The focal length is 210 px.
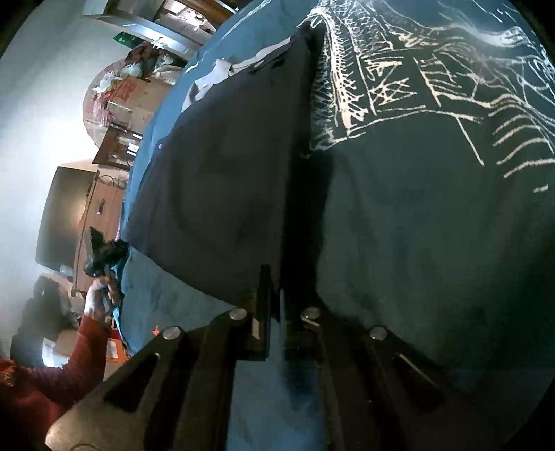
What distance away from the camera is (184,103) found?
0.40 metres

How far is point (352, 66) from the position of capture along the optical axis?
113 mm

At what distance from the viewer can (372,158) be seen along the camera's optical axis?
91 mm

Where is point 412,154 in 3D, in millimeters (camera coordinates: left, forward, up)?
(-60, 74, 30)

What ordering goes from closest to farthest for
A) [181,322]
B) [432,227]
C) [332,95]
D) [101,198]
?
[432,227], [332,95], [181,322], [101,198]

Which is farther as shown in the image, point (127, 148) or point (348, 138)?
point (127, 148)

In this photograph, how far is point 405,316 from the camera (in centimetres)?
6.3

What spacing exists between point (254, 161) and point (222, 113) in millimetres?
117

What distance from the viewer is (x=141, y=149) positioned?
0.77 m

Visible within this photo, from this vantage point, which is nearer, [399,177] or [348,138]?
[399,177]

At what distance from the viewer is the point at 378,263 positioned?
0.256ft

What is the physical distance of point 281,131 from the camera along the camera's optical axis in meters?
0.15

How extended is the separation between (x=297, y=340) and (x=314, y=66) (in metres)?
0.20

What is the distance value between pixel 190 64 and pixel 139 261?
0.92 meters

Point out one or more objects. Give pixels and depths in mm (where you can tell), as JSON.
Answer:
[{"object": "blue bed cover", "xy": [180, 305], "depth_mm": 202}, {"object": "dark screen", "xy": [66, 215]}, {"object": "bed stand cardboard boxes", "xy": [128, 97], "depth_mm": 1379}, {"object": "dark garment", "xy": [399, 215], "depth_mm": 75}, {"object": "wooden cabinet", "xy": [101, 205], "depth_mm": 1235}]

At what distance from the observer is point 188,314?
0.19 meters

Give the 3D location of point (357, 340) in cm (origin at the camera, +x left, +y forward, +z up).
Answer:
(-3.1, 6.6, -4.3)

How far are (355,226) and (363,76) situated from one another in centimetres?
9.8
